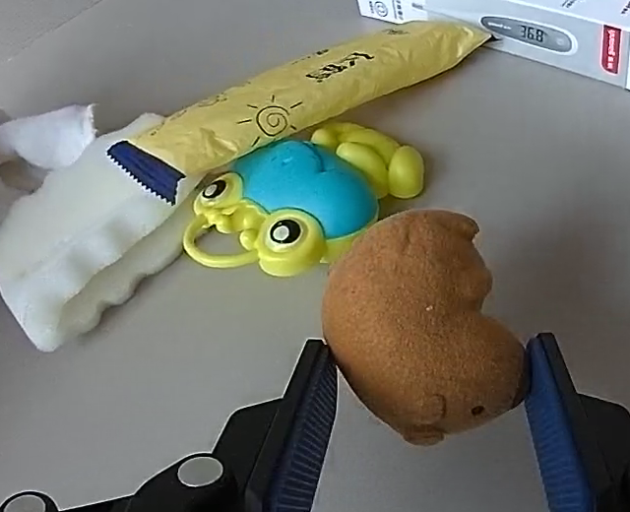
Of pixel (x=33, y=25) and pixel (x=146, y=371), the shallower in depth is pixel (x=146, y=371).
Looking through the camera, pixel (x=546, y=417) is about 3.7 inches away.
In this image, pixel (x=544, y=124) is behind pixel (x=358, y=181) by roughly 1.1 inches.
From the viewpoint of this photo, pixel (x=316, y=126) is 8.0 inches away.
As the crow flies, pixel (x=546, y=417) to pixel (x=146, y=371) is 5.0 inches.
